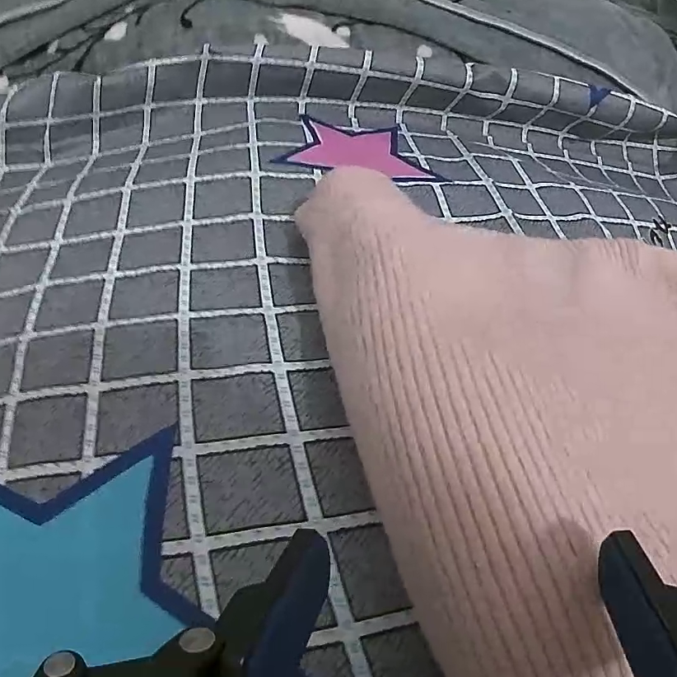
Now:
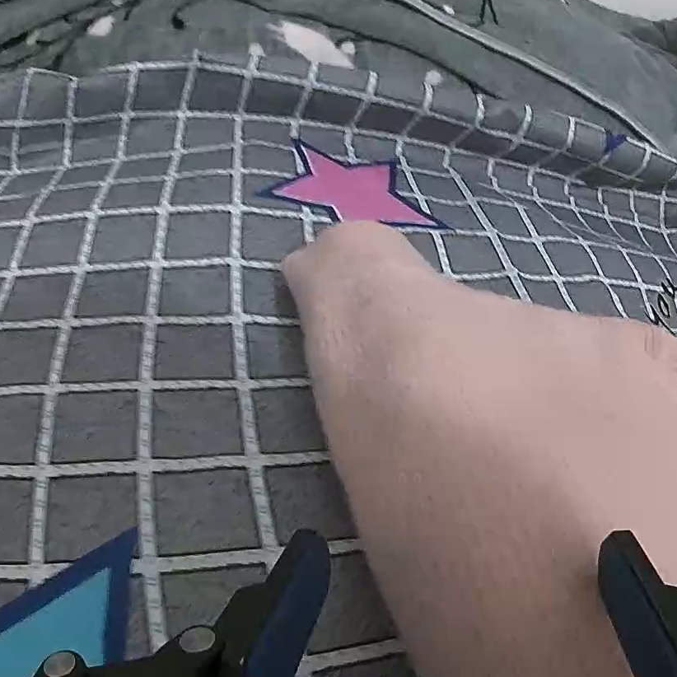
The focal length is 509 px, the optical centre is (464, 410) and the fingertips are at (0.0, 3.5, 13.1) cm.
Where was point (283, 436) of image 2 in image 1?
[303, 348]
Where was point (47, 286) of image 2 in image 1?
[90, 249]
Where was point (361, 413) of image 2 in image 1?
[366, 334]
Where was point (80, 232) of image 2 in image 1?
[117, 204]
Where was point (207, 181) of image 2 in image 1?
[226, 155]
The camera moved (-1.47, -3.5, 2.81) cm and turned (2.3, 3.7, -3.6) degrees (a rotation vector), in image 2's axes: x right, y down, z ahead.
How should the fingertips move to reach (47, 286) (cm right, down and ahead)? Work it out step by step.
In image 1: (90, 249)
Lens distortion: too large to triangulate
Estimated depth ≈ 17.7 cm
Right of the camera ≈ -20.1 cm
Down from the camera ≈ -6.0 cm
Offset = (right, down, depth) - fingertips = (-20.1, -6.0, 17.7) - (0.0, 3.5, 13.1) = (-20.1, -9.5, 4.6) cm
Between the fingers? no
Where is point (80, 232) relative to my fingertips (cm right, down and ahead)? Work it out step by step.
In image 1: (117, 204)
Lens distortion: too large to triangulate
Estimated depth ≈ 20.0 cm
Right of the camera ≈ -20.4 cm
Down from the camera ≈ -9.4 cm
Offset = (right, down, depth) - fingertips = (-20.4, -9.4, 20.0) - (0.0, 3.5, 13.1) = (-20.4, -12.9, 6.9) cm
Between the fingers? no
